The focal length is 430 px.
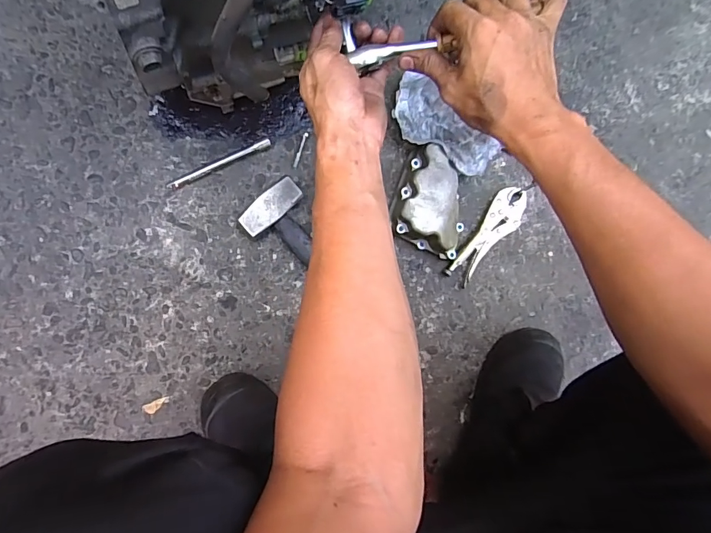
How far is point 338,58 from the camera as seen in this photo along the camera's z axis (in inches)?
14.07

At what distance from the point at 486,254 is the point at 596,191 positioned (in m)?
0.340

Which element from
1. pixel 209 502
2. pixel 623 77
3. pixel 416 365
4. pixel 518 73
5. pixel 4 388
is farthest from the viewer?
pixel 623 77

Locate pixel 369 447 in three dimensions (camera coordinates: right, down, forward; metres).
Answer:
(0.007, 0.104, 0.248)

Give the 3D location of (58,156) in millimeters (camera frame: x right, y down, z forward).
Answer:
(-381, -141, 519)

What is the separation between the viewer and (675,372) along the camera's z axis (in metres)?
0.306

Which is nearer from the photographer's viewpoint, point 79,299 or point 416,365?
point 416,365

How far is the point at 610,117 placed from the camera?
2.433ft

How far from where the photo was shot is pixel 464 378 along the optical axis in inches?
25.82

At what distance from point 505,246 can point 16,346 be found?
2.246 ft

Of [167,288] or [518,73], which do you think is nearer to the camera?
[518,73]

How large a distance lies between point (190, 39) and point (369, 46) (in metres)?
0.166

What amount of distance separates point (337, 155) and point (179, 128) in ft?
1.059

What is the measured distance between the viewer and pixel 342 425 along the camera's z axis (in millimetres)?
251

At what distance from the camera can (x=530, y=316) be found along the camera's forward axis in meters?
0.690

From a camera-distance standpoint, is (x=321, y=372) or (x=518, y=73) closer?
(x=321, y=372)

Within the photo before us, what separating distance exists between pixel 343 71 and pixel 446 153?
28.4cm

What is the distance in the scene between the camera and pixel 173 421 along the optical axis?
539mm

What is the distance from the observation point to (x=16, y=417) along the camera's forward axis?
488 mm

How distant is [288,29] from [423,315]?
41.3 cm

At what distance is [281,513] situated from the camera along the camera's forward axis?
20.6 centimetres

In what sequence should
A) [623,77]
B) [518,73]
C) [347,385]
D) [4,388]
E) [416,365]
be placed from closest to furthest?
[347,385] < [416,365] < [518,73] < [4,388] < [623,77]

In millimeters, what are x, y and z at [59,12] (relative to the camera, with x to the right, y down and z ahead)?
(-387, -332, 529)
